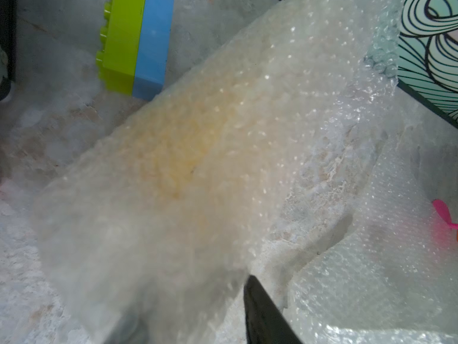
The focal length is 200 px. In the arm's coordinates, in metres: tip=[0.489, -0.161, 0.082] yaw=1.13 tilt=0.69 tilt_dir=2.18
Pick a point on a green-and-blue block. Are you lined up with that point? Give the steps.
Green-and-blue block: pixel (135, 41)
Where the gripper would land if lowered straight down: (167, 245)
Gap right in the image ≈ -0.031 m
Gap up in the image ≈ 0.134 m
Image right, in the arm's axes = (cos(yaw), sin(yaw)) = (cos(1.13), sin(1.13)) = (0.427, 0.904)
Image up, in the arm's axes = (-sin(yaw), cos(yaw)) = (-0.904, 0.427)
Move = gap right × image right + gap up × image up = -0.031 × (0.427, 0.904) + 0.134 × (-0.904, 0.427) = (-0.134, 0.029) m
Target = tip + move = (0.489, -0.161) + (-0.134, 0.029) = (0.355, -0.132) m
Length of the move = √((-0.134)² + 0.029²) = 0.137 m
Lined up (within 0.02 m)? 0.137 ≥ 0.02, so no
